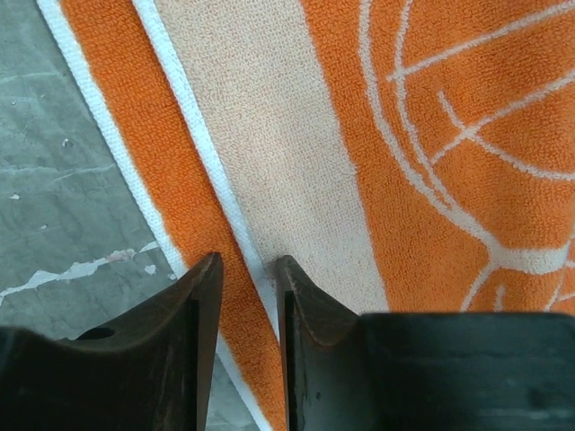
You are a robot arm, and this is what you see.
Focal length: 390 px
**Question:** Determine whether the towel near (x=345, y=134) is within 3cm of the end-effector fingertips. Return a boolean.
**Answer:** false

